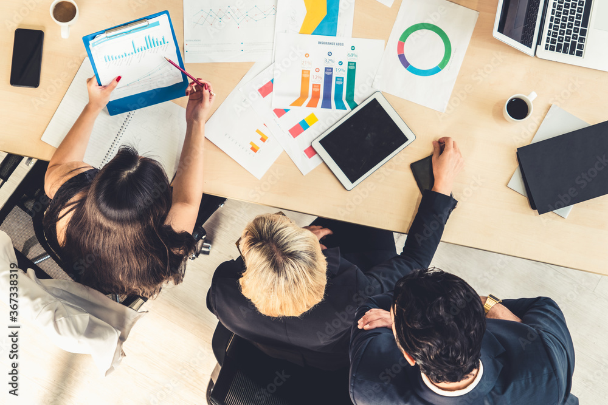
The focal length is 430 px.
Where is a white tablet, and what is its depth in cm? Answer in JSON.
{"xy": [363, 140], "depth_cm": 109.9}
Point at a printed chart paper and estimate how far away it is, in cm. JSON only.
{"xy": [242, 134], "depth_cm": 112.7}
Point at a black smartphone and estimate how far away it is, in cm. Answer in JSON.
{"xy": [27, 58], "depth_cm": 114.3}
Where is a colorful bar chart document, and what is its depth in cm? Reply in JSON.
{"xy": [290, 121], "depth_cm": 111.9}
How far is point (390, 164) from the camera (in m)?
1.110
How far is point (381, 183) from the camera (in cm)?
111.3
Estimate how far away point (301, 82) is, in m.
1.121
